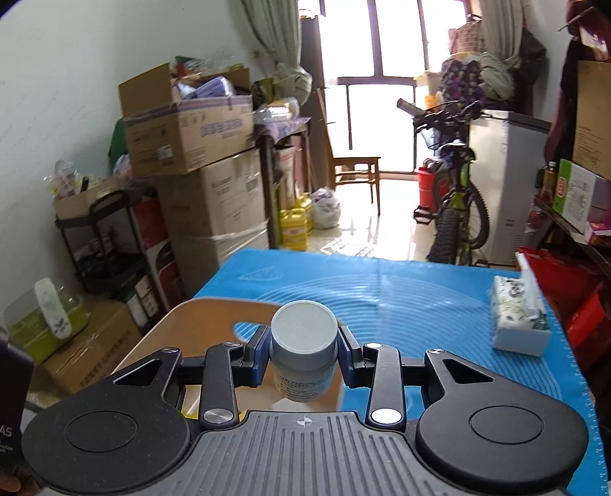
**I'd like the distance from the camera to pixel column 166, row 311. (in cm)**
Approximately 118.3 centimeters.

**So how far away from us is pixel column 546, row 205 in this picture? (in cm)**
Approximately 86.6 centimeters.

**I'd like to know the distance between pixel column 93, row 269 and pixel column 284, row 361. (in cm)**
Approximately 120.4 centimeters.

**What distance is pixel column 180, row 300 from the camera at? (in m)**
Approximately 1.257 meters.

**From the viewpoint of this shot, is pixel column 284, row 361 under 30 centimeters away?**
Yes.

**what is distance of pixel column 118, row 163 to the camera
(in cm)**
Approximately 102.5 centimeters.

